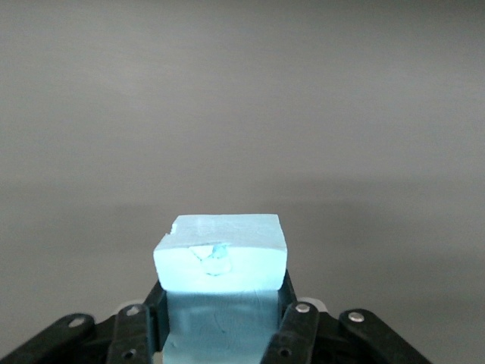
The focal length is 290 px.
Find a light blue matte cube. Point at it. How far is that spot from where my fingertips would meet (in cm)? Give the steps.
Where the fingertips would meet: at (226, 296), depth ≈ 16.4 cm
Light blue matte cube: at (211, 253), depth ≈ 12.7 cm
Forward = object depth − fingertip depth = 12.7 − 16.4 = -3.7 cm
Right of the fingertips ≈ -0.4 cm
Down from the fingertips ≈ -3.3 cm
Straight-line distance = √(forward² + right² + down²) = √((-3.7)² + (-0.4)² + (-3.3)²) = 5.0 cm
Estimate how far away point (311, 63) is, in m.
0.390
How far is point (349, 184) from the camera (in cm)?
42.7
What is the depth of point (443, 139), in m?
0.411
